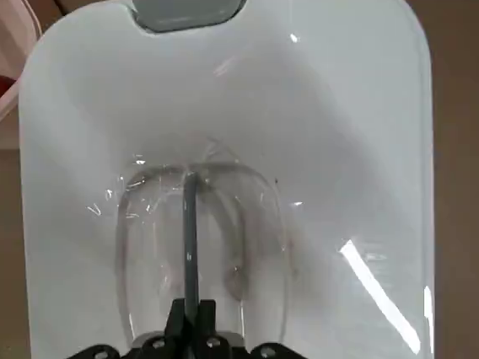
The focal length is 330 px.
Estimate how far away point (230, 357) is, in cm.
10.0
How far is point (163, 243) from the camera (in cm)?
19.6
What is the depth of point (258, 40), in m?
0.170
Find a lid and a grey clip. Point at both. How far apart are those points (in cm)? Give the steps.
Lid: at (349, 165), depth ≈ 16.7 cm
Grey clip: at (187, 8), depth ≈ 17.5 cm
Difference across the image ≈ 12.0 cm
Depth difference = 17.5 − 16.7 = 0.8 cm
Straight-line distance = √(difference across the image² + depth difference²) = √(12.0² + 0.8²) = 12.0 cm
